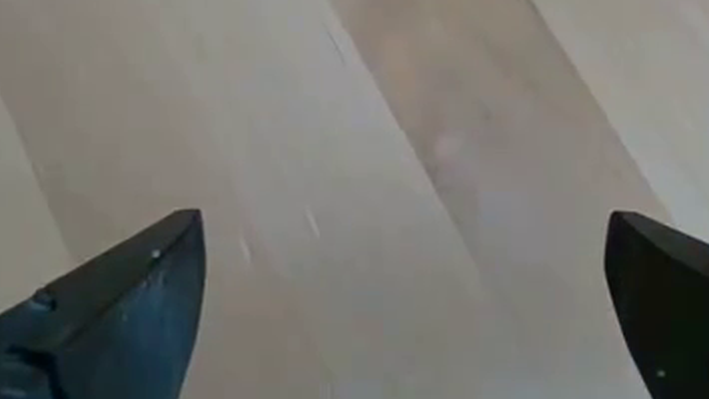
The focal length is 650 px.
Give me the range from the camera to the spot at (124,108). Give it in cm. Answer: 17.2 cm, roughly.
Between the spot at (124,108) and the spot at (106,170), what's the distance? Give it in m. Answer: Approximately 0.017 m.
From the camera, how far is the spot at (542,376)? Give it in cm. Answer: It's about 15.8 cm away.
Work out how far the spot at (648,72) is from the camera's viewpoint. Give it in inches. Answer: I'd estimate 6.4 in.
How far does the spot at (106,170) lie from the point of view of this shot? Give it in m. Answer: The camera is 0.171 m from the spot at (106,170).
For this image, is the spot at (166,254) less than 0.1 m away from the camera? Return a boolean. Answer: True
